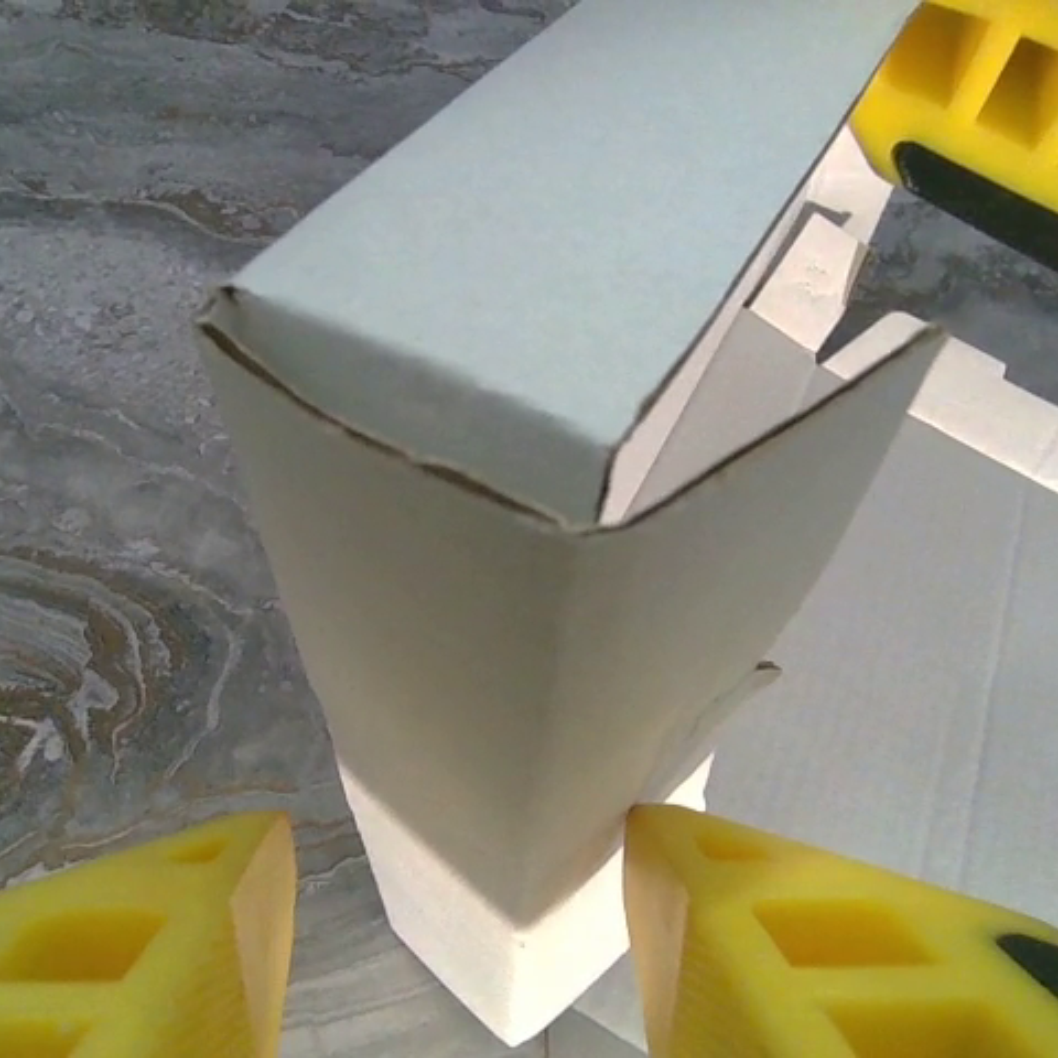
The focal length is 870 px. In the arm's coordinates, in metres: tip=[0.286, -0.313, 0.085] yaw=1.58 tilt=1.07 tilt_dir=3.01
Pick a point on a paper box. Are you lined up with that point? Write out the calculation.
Paper box: at (448, 362)
Spot straight below the gripper: (454, 855)
Gap right in the picture ≈ -0.015 m
Gap up in the picture ≈ 0.012 m
Picture right, in the arm's axes = (cos(yaw), sin(yaw)) = (cos(1.58), sin(1.58)) = (-0.009, 1.000)
Picture up, in the arm's axes = (-sin(yaw), cos(yaw)) = (-1.000, -0.009)
Move = gap right · picture right + gap up · picture up = -0.015 · (-0.009, 1.000) + 0.012 · (-1.000, -0.009) = (-0.012, -0.015) m
New position = tip + move = (0.286, -0.313) + (-0.012, -0.015) = (0.274, -0.328) m
Length of the move = √((-0.012)² + (-0.015)²) = 0.019 m
Lined up (within 0.02 m)? 0.019 < 0.02, so yes
